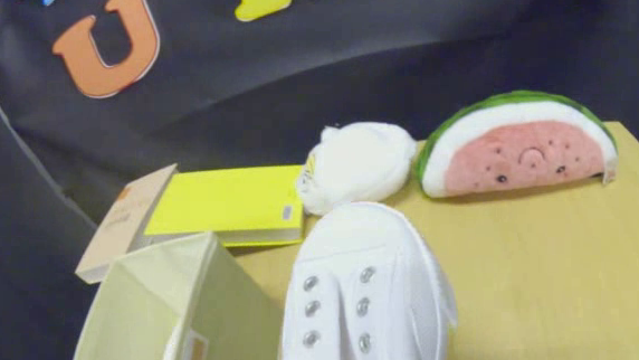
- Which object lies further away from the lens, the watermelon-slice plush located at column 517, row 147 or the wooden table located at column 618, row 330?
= watermelon-slice plush
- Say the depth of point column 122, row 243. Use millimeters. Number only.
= 563
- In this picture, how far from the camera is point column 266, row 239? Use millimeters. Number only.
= 539
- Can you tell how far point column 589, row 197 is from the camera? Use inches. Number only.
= 16.5
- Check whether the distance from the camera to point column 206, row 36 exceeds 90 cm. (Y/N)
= N.
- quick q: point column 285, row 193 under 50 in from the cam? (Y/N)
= Y.
